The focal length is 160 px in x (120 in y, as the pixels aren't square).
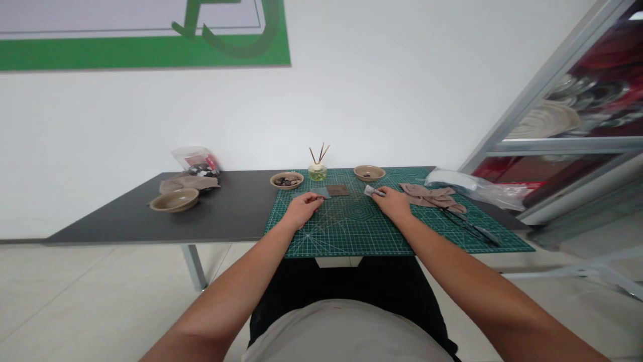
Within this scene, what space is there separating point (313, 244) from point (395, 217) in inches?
8.21

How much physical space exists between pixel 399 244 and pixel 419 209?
0.158m

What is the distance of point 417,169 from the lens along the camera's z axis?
65.2cm

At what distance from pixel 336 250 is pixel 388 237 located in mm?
131

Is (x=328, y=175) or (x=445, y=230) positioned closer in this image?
(x=445, y=230)

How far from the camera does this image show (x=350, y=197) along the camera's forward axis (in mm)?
499

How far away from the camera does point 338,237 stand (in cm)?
37.0

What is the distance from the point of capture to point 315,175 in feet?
1.945

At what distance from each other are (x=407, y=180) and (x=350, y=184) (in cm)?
21.5

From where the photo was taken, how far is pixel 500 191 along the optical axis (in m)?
0.496

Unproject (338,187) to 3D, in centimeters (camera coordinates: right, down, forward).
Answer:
(7.0, 2.7, 54.7)

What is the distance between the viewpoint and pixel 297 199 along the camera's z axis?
400 millimetres

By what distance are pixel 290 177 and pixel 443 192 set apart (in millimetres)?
498

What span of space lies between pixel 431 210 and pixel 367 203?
175mm

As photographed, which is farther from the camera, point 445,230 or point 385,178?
point 385,178

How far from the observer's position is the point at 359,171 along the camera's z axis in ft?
2.004

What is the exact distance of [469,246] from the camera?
0.349 m

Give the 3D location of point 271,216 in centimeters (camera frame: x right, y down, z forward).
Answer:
(-13.2, 12.6, 43.3)

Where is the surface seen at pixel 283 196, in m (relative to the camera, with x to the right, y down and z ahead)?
(-0.117, 0.063, 0.514)

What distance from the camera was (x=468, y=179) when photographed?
1.704ft
